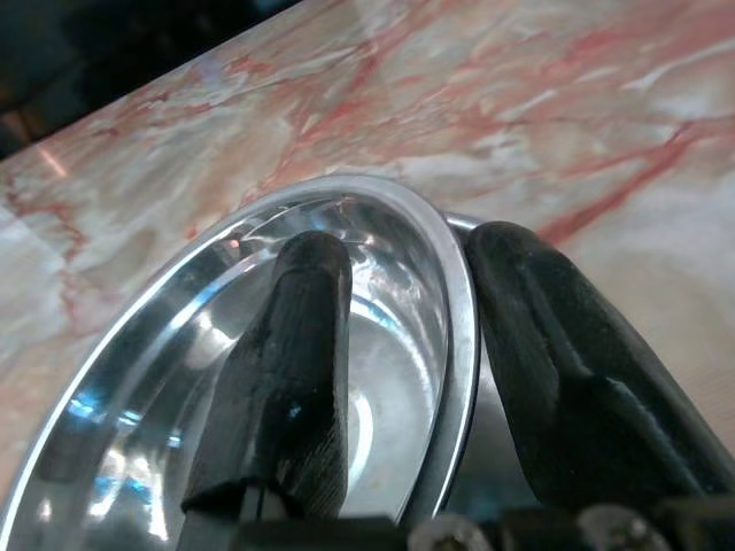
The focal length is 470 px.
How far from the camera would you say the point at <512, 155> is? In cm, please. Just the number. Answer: 22.7
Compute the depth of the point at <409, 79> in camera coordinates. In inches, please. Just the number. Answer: 13.3
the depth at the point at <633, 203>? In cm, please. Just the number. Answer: 17.6
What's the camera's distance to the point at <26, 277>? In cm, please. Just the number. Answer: 37.5
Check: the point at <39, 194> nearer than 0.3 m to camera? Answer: no
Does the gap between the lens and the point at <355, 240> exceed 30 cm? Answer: no
